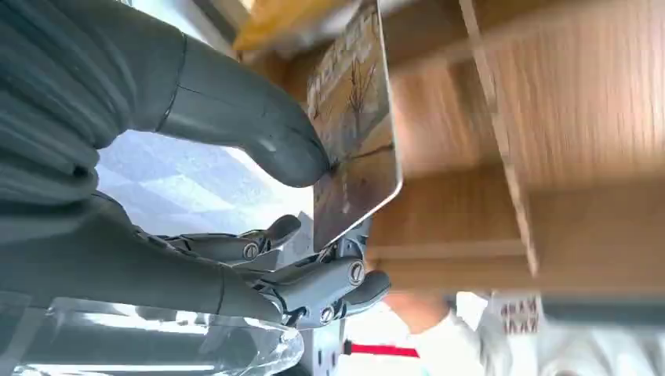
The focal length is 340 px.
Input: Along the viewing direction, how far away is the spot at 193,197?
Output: 237.5 cm
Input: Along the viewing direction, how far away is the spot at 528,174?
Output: 20.5 cm
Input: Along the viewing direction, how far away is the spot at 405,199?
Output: 22.5 cm
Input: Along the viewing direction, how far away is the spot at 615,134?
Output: 17.4 cm
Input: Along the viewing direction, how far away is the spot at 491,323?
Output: 74.3 cm
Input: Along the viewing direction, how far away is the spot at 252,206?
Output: 234.1 cm
